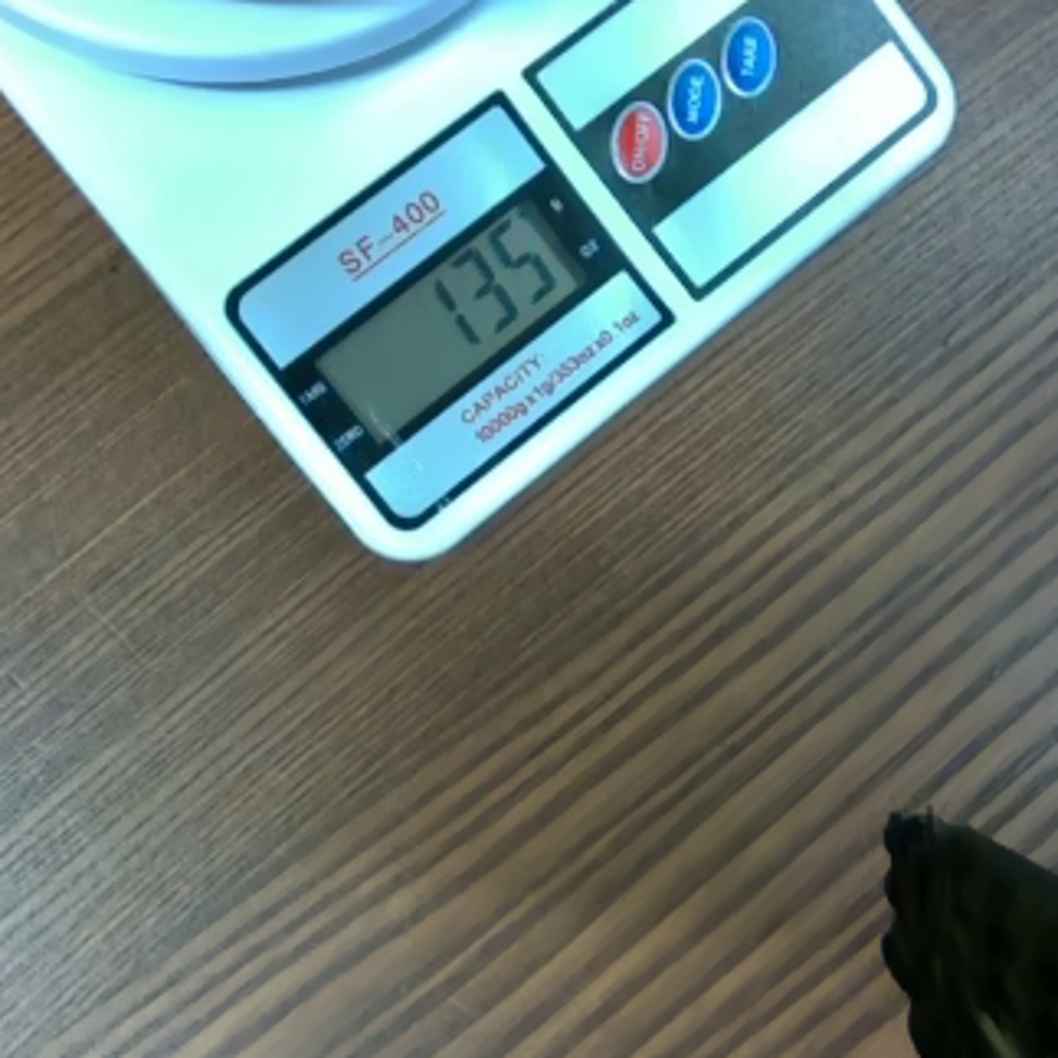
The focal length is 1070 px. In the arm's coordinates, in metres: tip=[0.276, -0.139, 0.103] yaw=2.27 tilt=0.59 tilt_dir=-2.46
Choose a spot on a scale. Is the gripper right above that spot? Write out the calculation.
Scale: pixel (456, 158)
Spot straight below the gripper: (407, 741)
Offset right in the picture ≈ 0.008 m
Offset up in the picture ≈ 0.109 m
Picture right, in the arm's axes = (cos(yaw), sin(yaw)) = (cos(2.27), sin(2.27)) = (-0.644, 0.765)
Picture up, in the arm's axes = (-sin(yaw), cos(yaw)) = (-0.765, -0.644)
Move = offset right × picture right + offset up × picture up = 0.008 × (-0.644, 0.765) + 0.109 × (-0.765, -0.644) = (-0.089, -0.064) m
New position = tip + move = (0.276, -0.139) + (-0.089, -0.064) = (0.187, -0.203) m
Length of the move = √((-0.089)² + (-0.064)²) = 0.110 m
Lined up (within 0.02 m)? 0.110 ≥ 0.02, so no
